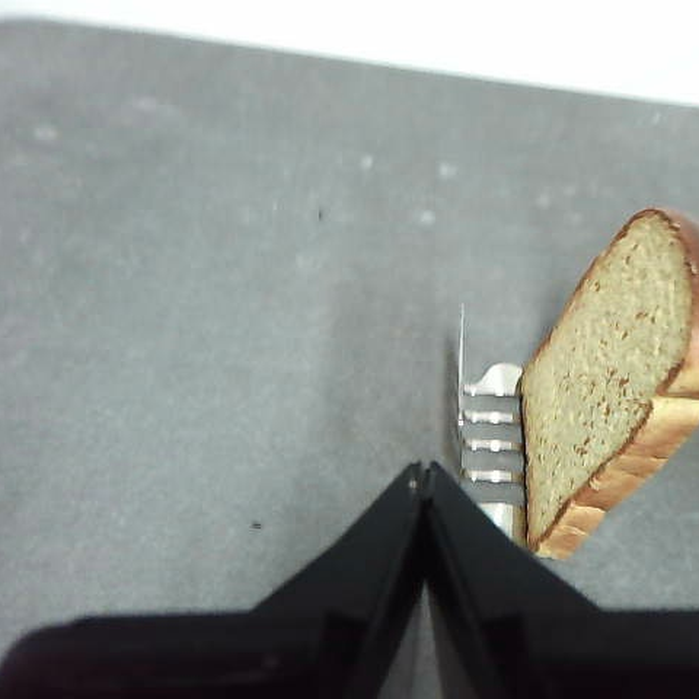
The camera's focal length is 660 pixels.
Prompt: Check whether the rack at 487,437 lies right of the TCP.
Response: Yep

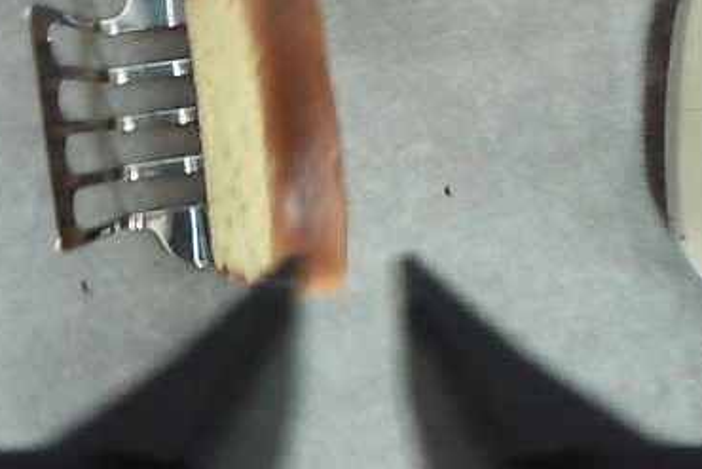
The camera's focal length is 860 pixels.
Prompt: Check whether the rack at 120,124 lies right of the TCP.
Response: Nope

